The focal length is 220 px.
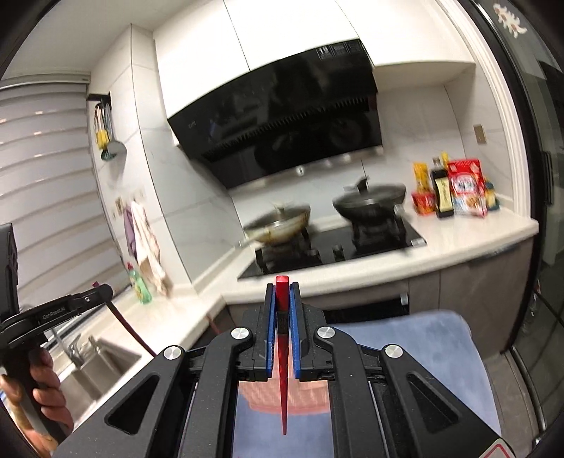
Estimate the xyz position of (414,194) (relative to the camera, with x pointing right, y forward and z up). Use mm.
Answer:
(648, 930, 211)

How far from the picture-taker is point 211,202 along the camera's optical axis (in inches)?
43.72

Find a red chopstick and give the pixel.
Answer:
(283, 388)

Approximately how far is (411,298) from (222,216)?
100.9cm

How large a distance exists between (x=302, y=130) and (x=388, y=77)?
19.26 inches

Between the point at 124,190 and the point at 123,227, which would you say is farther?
the point at 123,227

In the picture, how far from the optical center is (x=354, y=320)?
2.360ft

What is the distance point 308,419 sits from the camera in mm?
299

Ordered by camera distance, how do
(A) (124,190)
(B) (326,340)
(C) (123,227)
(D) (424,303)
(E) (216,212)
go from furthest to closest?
(E) (216,212) → (C) (123,227) → (A) (124,190) → (D) (424,303) → (B) (326,340)

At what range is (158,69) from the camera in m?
0.758

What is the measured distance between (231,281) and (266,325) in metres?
0.867

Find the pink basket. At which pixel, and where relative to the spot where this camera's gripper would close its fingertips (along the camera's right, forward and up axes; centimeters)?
[307, 395], offset (3.9, 16.7, -23.0)

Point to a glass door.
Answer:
(550, 247)

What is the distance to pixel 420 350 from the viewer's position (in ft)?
1.172

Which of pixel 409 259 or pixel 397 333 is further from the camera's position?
pixel 409 259

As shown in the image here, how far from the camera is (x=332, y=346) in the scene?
70 mm

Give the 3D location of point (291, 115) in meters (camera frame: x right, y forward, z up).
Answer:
(0.031, 0.780, 0.487)

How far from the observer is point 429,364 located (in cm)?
31.1

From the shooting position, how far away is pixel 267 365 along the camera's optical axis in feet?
0.212

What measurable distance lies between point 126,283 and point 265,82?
1.185 m
